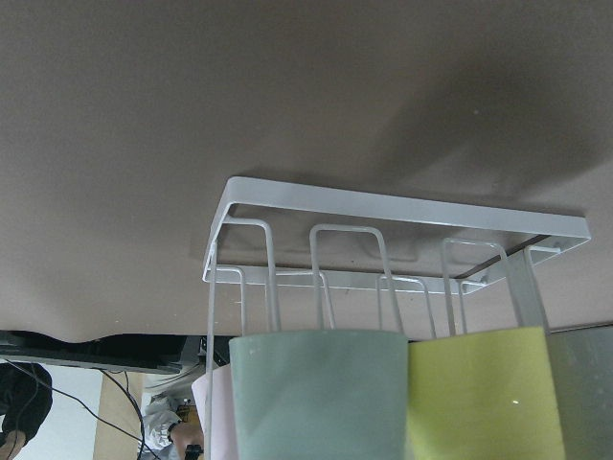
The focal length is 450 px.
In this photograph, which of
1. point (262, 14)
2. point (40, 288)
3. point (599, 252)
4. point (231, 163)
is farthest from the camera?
point (40, 288)

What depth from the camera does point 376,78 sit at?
15.8 cm

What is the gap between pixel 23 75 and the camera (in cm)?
15.0

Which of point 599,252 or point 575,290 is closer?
point 599,252

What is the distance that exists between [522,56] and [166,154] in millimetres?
146

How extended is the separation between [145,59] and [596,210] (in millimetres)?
264

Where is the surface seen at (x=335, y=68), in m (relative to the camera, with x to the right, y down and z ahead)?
(0.010, -0.056, 0.153)

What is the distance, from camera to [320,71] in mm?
154

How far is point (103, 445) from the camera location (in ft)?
3.325

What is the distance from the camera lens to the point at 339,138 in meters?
0.191

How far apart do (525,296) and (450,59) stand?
0.215 m

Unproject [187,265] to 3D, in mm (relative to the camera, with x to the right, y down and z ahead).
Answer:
(-90, 25, 333)

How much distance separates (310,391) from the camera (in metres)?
0.156

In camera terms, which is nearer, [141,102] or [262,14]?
[262,14]

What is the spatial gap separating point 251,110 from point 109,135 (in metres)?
0.061

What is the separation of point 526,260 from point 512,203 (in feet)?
0.256

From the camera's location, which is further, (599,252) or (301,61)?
(599,252)

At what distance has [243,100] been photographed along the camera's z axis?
0.545 ft

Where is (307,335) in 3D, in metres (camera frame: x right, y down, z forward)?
(0.000, 0.037, 0.160)

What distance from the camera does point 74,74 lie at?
0.151 metres

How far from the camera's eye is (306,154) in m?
0.202

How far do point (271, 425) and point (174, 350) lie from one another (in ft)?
1.604

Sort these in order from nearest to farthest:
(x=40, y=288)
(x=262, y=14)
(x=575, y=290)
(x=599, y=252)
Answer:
(x=262, y=14), (x=599, y=252), (x=40, y=288), (x=575, y=290)
